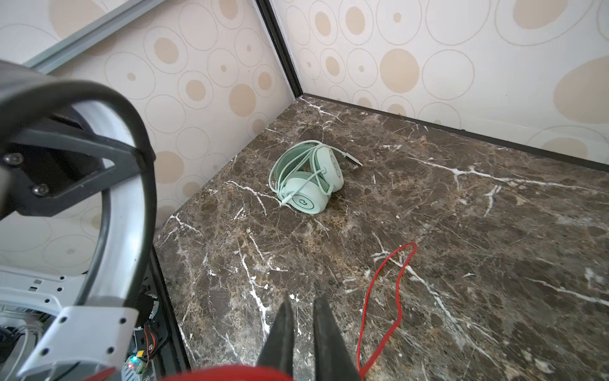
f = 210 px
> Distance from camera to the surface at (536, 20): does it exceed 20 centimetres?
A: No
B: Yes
B
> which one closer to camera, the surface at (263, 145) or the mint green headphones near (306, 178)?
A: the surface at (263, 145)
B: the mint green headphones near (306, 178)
B
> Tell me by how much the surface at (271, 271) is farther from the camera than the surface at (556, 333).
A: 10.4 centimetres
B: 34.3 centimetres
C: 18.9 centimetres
C
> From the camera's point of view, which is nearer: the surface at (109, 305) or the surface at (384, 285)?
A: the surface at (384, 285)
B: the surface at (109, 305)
B
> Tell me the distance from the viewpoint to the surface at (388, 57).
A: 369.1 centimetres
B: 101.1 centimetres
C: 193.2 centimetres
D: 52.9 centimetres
D
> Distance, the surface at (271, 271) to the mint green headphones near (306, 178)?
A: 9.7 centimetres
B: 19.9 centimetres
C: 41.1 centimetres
B
